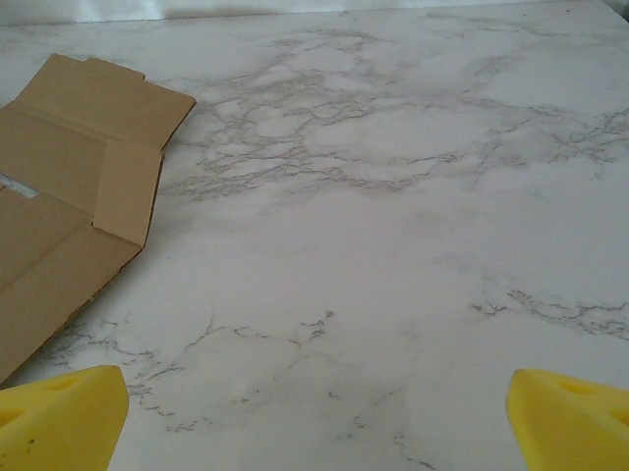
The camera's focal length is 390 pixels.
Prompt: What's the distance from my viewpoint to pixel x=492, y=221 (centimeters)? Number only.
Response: 20.6

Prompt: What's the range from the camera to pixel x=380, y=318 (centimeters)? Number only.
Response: 17.3

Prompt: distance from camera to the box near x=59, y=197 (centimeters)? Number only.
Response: 23.4

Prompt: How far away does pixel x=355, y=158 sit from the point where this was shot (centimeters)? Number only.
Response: 24.4

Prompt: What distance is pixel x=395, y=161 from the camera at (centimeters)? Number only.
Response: 24.0

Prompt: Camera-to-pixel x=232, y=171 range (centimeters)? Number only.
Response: 24.2

